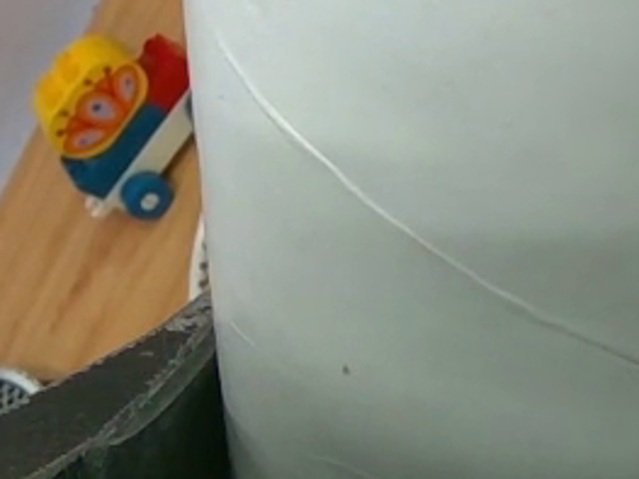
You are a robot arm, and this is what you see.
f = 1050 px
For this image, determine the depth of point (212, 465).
111 mm

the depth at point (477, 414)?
81 mm

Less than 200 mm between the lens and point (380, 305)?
Yes

